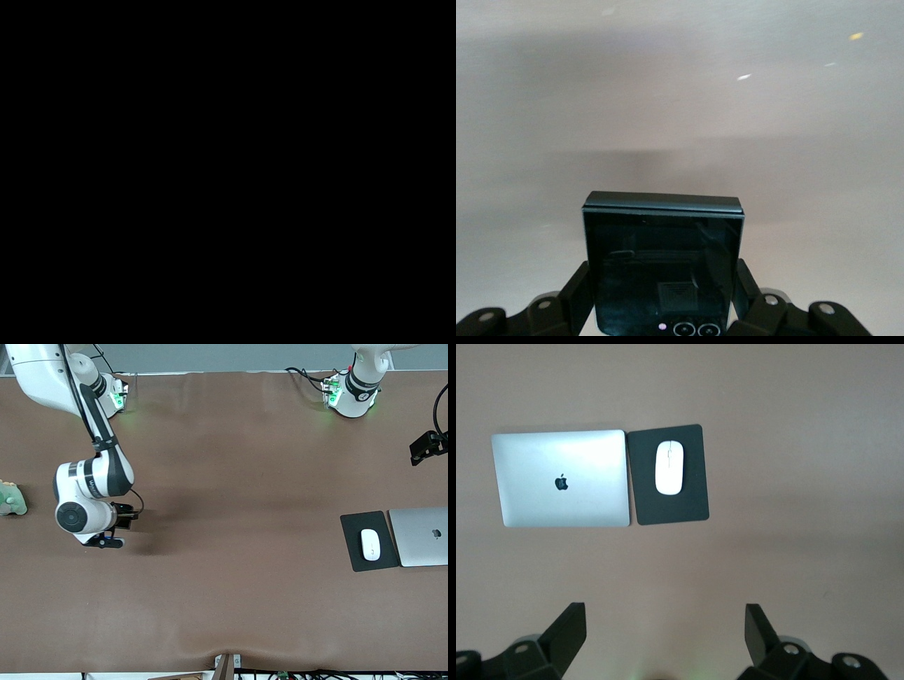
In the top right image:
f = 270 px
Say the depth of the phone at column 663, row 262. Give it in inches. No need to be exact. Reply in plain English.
Relative to the camera, the phone at column 663, row 262 sits at a depth of 5 in.

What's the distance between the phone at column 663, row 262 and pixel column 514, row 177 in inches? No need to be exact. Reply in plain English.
In the real scene, the phone at column 663, row 262 and pixel column 514, row 177 are separated by 6 in, point to point.

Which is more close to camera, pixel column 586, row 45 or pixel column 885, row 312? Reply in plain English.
Checking pixel column 586, row 45 against pixel column 885, row 312, the one with less depth is pixel column 586, row 45.

